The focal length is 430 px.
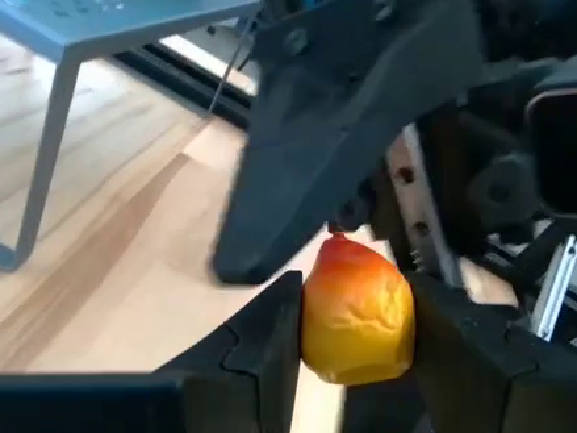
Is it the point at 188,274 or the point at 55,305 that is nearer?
the point at 55,305

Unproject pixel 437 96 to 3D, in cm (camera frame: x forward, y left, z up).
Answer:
(9.6, -3.4, 2.8)

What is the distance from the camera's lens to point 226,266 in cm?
7.2

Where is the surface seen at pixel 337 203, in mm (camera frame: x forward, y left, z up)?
(80, -9, 2)

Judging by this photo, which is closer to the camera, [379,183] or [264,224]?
[264,224]

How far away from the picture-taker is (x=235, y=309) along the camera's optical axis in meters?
0.327

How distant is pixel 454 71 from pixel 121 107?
42.8cm

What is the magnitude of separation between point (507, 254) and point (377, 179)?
0.555m

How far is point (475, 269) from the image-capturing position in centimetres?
57.5

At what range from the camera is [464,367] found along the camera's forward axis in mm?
70

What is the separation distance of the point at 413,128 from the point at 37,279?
25.0 cm

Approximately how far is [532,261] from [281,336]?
600 millimetres

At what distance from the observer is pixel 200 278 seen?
33.4 centimetres

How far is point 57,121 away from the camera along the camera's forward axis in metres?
0.216

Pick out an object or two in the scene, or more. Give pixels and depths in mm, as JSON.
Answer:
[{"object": "small orange-red fruit", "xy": [355, 308], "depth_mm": 89}]

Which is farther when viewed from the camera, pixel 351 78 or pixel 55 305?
pixel 55 305

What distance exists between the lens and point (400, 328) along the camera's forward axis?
0.088 metres

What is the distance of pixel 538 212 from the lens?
0.132 meters
